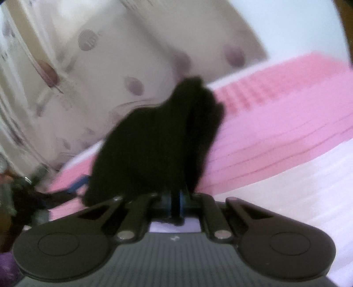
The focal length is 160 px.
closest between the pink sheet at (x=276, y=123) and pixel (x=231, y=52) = The pink sheet at (x=276, y=123)
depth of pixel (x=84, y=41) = 398 mm
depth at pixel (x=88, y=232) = 52 mm
